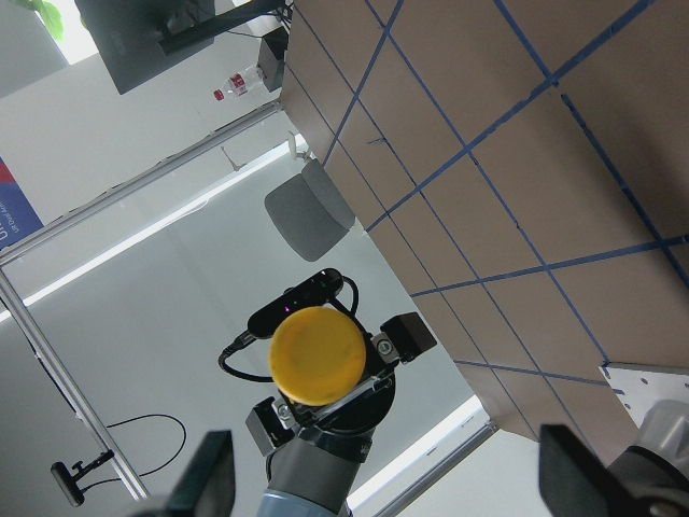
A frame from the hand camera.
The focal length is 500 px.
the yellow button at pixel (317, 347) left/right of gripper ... left
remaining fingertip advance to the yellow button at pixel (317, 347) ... 3in
